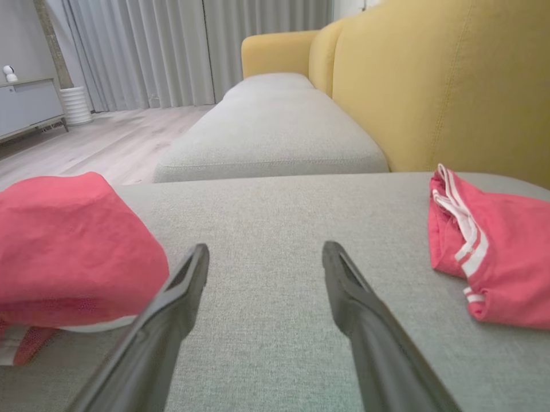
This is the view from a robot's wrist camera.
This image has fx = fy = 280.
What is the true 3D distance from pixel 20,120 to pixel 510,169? Estimated: 307.7cm.
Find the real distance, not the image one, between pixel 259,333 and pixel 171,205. Around 22.1cm.
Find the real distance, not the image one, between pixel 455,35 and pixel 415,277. 46.8cm
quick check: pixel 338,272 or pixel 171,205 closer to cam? That would be pixel 338,272.
